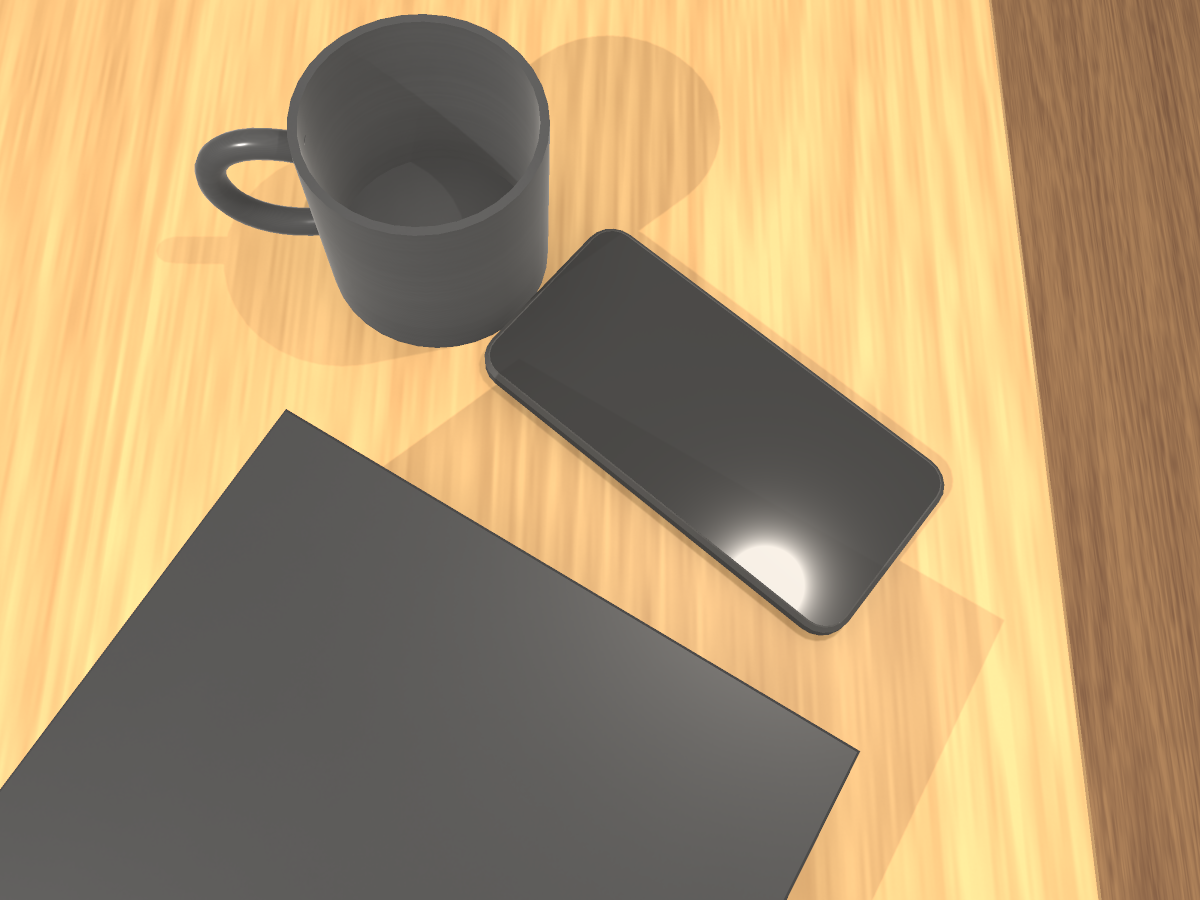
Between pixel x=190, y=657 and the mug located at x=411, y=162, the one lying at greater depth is the mug located at x=411, y=162.
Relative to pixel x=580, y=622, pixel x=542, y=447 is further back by 10.7 centimeters.
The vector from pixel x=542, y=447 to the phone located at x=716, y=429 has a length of 6.2 centimeters.
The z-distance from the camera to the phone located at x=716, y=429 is 40.1 centimeters.
